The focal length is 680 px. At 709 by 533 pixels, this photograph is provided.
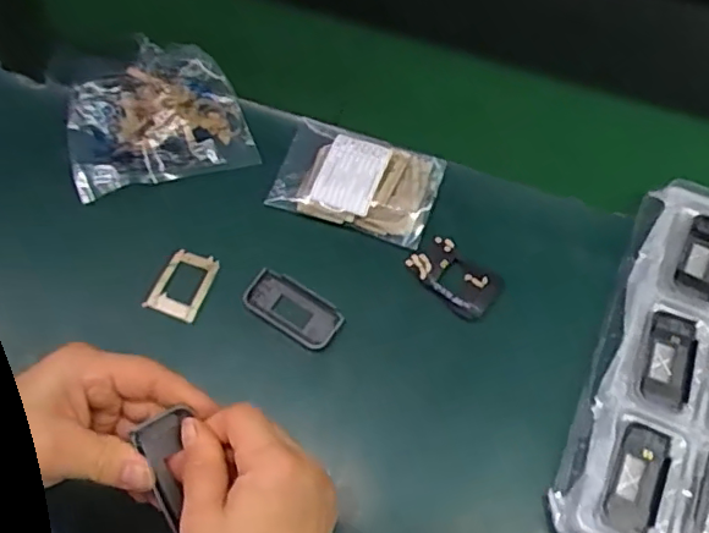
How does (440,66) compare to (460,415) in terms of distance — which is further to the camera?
(440,66)

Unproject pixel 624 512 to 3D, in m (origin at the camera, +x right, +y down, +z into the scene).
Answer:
(0.184, 0.168, 0.464)

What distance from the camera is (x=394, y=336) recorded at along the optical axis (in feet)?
1.89

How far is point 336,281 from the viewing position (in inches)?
22.88

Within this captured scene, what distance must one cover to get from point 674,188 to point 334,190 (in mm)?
276

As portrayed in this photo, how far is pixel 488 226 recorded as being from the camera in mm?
568

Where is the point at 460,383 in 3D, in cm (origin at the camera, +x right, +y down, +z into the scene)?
(8.6, 9.5, 55.3)

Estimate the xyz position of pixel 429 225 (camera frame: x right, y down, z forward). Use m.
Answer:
(0.062, -0.034, 0.560)

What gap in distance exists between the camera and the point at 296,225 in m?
0.58

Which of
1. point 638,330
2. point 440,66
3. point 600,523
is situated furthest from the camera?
point 440,66

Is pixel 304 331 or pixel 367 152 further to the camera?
pixel 367 152

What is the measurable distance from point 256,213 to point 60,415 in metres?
0.27

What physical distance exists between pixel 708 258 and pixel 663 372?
0.347 feet

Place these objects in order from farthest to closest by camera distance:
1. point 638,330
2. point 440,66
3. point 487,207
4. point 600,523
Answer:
point 440,66 > point 487,207 > point 638,330 > point 600,523

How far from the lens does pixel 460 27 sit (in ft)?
3.67

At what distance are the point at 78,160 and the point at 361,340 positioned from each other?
0.30m

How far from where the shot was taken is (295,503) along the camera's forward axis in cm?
33.7

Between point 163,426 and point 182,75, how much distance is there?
0.35 m

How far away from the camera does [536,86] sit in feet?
2.65

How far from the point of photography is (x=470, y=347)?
55.4cm

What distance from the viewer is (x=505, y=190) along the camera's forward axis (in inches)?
23.19

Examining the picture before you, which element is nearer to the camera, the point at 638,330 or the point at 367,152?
the point at 638,330

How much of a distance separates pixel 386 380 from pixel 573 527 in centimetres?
18.8
